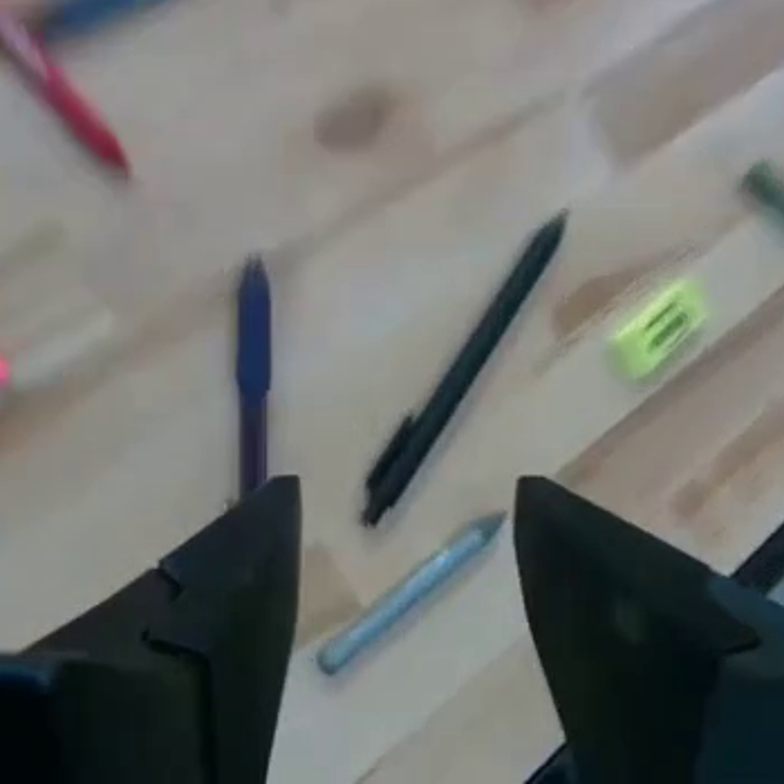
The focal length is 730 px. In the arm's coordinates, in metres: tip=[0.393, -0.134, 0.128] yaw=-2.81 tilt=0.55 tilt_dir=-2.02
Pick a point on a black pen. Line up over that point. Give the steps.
Black pen: pixel (462, 370)
Going straight down, the gripper lands at: (215, 458)
Error right in the picture: about 0.092 m
Error up in the picture: about 0.032 m
Picture right, in the arm's axes = (cos(yaw), sin(yaw)) = (cos(-2.81), sin(-2.81)) = (-0.946, -0.326)
Picture up, in the arm's axes = (-sin(yaw), cos(yaw)) = (0.326, -0.946)
Move = error right * picture right + error up * picture up = 0.092 * (-0.946, -0.326) + 0.032 * (0.326, -0.946) = (-0.077, -0.060) m
Goal = tip + move = (0.393, -0.134) + (-0.077, -0.060) = (0.316, -0.194) m
Distance to move = sqrt((-0.077)^2 + (-0.060)^2) = 0.098 m
Lined up before the move (within 0.02 m)? 0.098 >= 0.02, so no
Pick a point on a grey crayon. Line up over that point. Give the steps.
Grey crayon: pixel (404, 599)
Going straight down, the gripper lands at: (215, 458)
Error right in the picture: about 0.069 m
Error up in the picture: about -0.052 m
Picture right, in the arm's axes = (cos(yaw), sin(yaw)) = (cos(-2.81), sin(-2.81)) = (-0.946, -0.326)
Picture up, in the arm's axes = (-sin(yaw), cos(yaw)) = (0.326, -0.946)
Move = error right * picture right + error up * picture up = 0.069 * (-0.946, -0.326) + (-0.052) * (0.326, -0.946) = (-0.082, 0.027) m
Goal = tip + move = (0.393, -0.134) + (-0.082, 0.027) = (0.311, -0.107) m
Distance to move = sqrt((-0.082)^2 + 0.027^2) = 0.086 m
Lined up before the move (within 0.02 m)? 0.086 >= 0.02, so no
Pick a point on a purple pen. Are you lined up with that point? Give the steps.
Purple pen: pixel (254, 381)
Going straight down, the gripper lands at: (215, 458)
Error right in the picture: about 0.013 m
Error up in the picture: about 0.026 m
Picture right, in the arm's axes = (cos(yaw), sin(yaw)) = (cos(-2.81), sin(-2.81)) = (-0.946, -0.326)
Picture up, in the arm's axes = (-sin(yaw), cos(yaw)) = (0.326, -0.946)
Move = error right * picture right + error up * picture up = 0.013 * (-0.946, -0.326) + 0.026 * (0.326, -0.946) = (-0.004, -0.029) m
Goal = tip + move = (0.393, -0.134) + (-0.004, -0.029) = (0.389, -0.163) m
Distance to move = sqrt((-0.004)^2 + (-0.029)^2) = 0.029 m
Lined up (within 0.02 m)? 0.029 >= 0.02, so no
